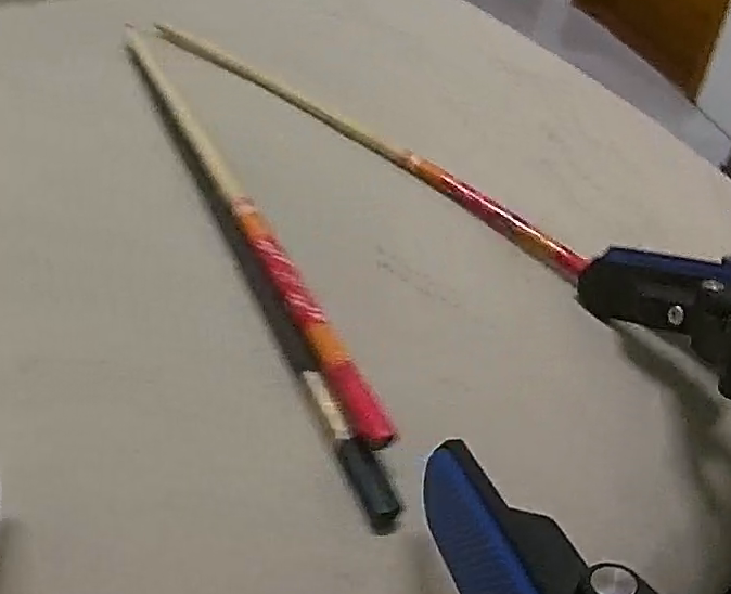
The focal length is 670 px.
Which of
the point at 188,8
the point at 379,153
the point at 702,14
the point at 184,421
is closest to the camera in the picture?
the point at 184,421

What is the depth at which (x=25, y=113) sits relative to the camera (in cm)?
22.5

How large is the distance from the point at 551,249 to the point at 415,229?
0.157ft

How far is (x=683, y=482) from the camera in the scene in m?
0.167

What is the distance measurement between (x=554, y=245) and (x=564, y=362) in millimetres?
49

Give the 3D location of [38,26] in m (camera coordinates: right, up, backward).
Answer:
(-0.159, 0.138, -0.286)

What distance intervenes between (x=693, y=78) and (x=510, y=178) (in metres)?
2.220

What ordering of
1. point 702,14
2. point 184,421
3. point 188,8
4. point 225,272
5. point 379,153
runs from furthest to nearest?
point 702,14, point 188,8, point 379,153, point 225,272, point 184,421

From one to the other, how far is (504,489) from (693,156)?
0.262 meters

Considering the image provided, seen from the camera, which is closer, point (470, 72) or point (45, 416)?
point (45, 416)

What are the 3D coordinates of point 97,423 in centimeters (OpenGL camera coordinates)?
(-5.9, -2.9, -13.9)

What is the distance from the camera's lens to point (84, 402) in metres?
0.142

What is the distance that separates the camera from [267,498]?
0.137m

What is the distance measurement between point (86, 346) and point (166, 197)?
67 millimetres

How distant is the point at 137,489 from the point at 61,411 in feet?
0.089

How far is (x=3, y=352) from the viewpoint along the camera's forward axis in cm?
14.5

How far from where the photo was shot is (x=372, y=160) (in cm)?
24.7

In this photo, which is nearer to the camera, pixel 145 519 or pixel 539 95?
pixel 145 519

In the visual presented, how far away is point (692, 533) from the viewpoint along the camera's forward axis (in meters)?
0.155

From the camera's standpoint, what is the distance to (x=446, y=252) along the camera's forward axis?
21.5 centimetres

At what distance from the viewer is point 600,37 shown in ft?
7.490

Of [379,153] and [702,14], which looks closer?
[379,153]

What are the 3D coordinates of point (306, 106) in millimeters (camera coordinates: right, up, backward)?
(-23, 78, -266)
